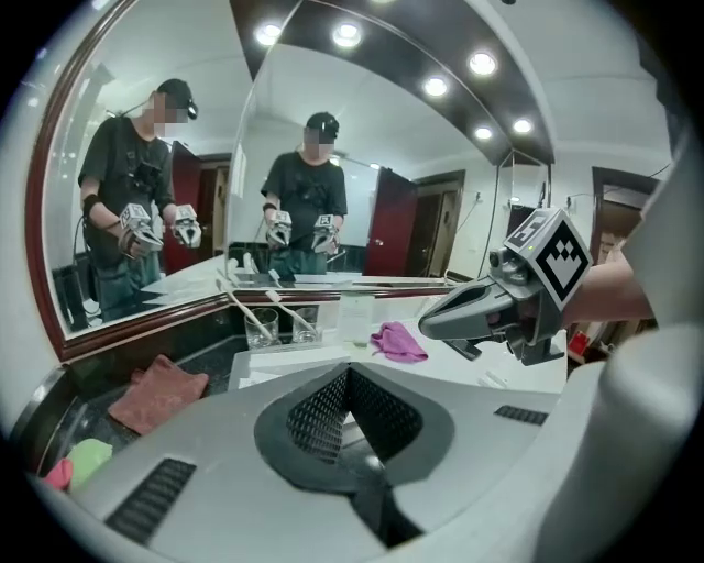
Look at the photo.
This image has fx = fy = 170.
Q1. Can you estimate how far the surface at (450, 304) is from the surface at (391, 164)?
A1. 236.2 cm

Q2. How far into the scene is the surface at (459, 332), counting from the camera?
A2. 13.1 cm

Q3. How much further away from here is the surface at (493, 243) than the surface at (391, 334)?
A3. 68.4 cm

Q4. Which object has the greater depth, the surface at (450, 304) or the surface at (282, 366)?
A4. The surface at (282, 366)

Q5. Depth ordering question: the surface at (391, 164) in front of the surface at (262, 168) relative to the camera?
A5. Nope

